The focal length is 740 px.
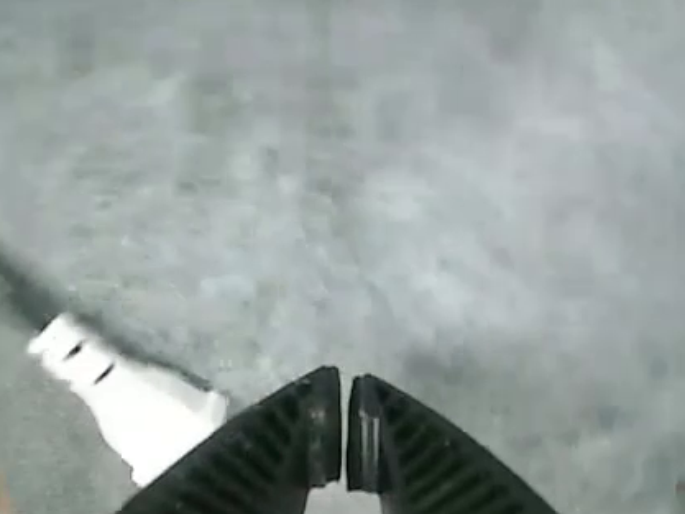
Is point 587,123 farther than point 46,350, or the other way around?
point 46,350

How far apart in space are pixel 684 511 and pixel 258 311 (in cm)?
11.1

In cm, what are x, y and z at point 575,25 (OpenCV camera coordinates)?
(4.0, -3.9, 12.5)

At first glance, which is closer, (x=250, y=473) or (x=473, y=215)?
(x=250, y=473)

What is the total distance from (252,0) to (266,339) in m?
0.07

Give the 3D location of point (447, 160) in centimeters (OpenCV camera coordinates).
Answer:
(1.9, -1.8, 13.7)

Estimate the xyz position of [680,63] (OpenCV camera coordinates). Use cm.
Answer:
(5.9, -3.4, 12.6)

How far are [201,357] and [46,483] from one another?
0.05 meters

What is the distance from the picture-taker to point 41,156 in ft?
0.47

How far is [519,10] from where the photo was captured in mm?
124

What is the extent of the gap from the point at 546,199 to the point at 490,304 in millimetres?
25

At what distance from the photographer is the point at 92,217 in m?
0.15

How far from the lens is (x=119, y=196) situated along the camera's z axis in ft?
0.47

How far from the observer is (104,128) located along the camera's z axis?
0.14 meters

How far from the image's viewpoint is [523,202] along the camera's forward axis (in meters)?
0.14

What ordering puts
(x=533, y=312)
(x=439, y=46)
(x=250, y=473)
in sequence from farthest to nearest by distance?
(x=533, y=312), (x=439, y=46), (x=250, y=473)

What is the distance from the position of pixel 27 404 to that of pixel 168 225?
5.6 cm

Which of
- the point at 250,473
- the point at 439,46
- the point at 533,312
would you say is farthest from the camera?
the point at 533,312

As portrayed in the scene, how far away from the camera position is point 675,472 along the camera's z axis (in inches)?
6.48

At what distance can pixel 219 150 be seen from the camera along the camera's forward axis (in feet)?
0.46

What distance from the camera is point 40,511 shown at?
0.592ft

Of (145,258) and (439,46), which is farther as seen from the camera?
(145,258)

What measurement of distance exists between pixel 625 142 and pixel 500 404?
0.204ft
